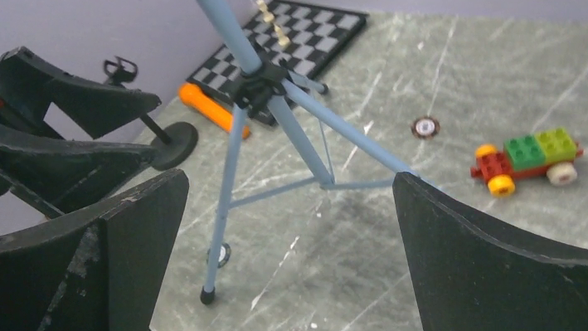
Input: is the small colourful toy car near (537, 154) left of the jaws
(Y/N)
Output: N
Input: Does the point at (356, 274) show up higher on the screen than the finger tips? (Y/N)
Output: N
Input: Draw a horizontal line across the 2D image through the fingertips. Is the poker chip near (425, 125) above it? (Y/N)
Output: Y
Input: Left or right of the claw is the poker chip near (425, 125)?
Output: right
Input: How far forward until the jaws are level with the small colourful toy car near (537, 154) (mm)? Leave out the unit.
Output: 156
